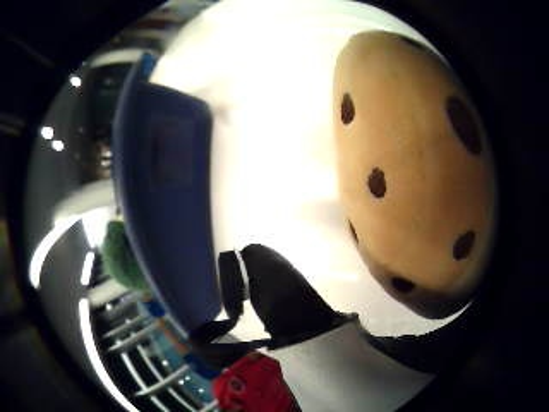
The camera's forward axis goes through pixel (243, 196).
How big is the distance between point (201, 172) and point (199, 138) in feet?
0.121

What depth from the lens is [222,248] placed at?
179mm

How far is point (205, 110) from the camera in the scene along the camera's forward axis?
0.126 metres

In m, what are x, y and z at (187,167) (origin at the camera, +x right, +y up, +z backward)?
(-0.055, 0.029, -0.123)

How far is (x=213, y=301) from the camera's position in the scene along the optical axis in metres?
0.184

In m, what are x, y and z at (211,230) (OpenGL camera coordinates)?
(-0.042, -0.044, -0.168)

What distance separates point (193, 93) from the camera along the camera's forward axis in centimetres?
15.5

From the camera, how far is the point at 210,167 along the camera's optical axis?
0.504 feet

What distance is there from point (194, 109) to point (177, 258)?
155 millimetres

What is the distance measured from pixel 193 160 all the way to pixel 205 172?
2.1 cm

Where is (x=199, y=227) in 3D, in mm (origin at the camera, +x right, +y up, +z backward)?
(-51, -35, -147)

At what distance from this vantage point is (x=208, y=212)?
0.157 metres

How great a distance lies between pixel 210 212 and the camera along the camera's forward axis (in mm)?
162

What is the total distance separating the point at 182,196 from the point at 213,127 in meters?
0.090

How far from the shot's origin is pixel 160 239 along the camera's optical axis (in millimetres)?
106

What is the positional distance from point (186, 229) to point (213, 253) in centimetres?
6.5

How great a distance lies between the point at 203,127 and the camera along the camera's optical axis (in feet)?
0.425
